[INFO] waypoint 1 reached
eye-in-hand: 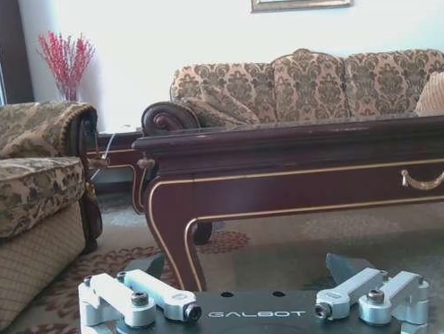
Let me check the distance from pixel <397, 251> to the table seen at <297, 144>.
0.81 m
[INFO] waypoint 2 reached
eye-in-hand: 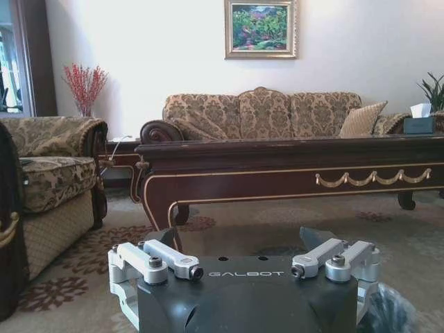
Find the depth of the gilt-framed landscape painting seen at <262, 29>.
2.98 m
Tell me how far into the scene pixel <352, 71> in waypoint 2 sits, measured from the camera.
3.13 m
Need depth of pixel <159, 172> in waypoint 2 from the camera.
0.93 m
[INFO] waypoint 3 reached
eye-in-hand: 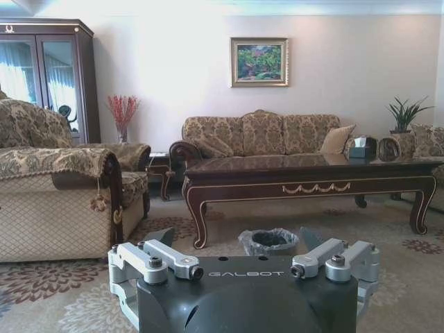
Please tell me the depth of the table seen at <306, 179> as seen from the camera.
1.76 m
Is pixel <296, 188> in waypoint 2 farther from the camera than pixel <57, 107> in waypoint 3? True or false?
false
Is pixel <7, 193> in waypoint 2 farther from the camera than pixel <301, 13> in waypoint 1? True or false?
false
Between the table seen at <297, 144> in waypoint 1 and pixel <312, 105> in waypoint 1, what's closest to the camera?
the table seen at <297, 144> in waypoint 1
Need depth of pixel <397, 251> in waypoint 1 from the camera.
1.33 m
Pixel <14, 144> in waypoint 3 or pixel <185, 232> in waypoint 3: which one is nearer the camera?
pixel <14, 144> in waypoint 3
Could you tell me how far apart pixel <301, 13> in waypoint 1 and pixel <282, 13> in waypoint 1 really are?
0.15 m
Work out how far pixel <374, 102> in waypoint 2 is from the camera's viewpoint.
3.15 m
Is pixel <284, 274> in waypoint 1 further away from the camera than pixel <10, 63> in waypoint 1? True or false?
false
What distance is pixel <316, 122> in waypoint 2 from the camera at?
2.79 m
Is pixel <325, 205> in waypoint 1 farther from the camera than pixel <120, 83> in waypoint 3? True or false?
false
